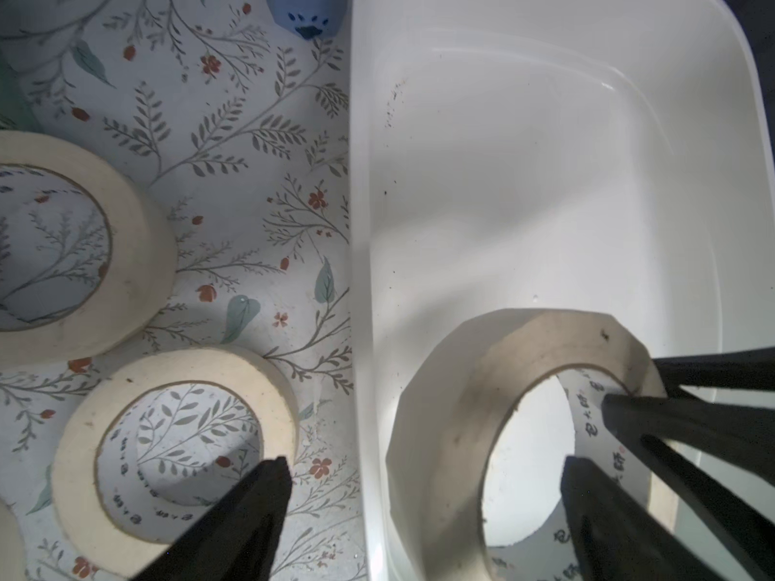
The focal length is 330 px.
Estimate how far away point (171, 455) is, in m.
0.207
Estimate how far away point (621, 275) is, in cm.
31.4
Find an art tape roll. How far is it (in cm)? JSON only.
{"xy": [61, 233], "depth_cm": 19.9}
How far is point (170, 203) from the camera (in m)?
0.217
